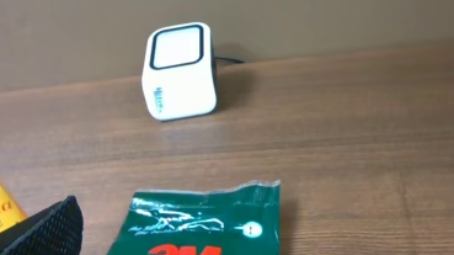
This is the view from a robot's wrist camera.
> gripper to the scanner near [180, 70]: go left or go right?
left
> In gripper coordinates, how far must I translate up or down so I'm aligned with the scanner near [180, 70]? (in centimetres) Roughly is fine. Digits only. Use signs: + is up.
-13
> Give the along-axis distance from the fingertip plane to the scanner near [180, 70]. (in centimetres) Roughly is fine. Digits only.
39
